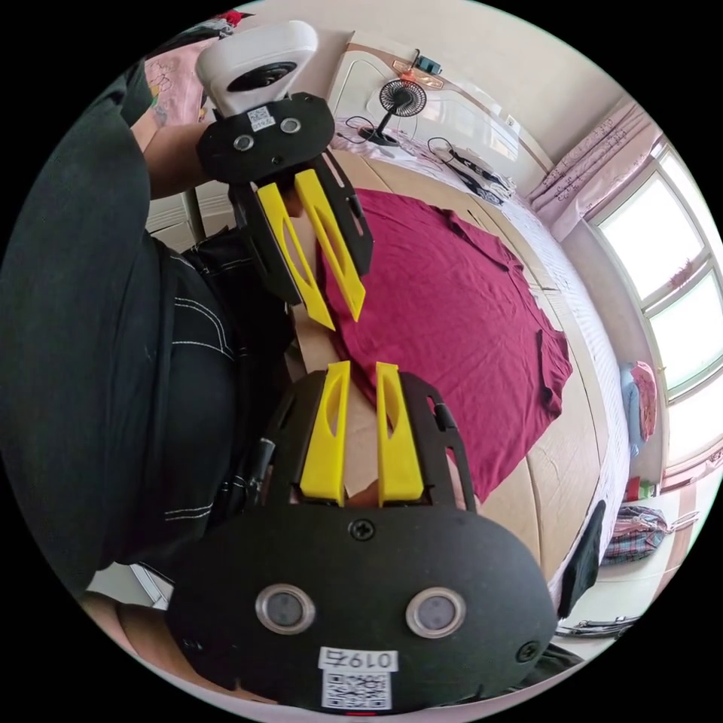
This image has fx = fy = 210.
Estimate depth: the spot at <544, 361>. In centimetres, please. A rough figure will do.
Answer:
37 cm
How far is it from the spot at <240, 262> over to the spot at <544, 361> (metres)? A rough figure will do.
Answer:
0.64 m
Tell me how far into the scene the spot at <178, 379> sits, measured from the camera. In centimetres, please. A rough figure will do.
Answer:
16 cm
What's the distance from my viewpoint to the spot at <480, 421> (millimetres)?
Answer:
264 mm
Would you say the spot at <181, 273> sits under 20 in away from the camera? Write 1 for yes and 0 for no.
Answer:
1
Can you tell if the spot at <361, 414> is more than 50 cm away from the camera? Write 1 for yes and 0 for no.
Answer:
0
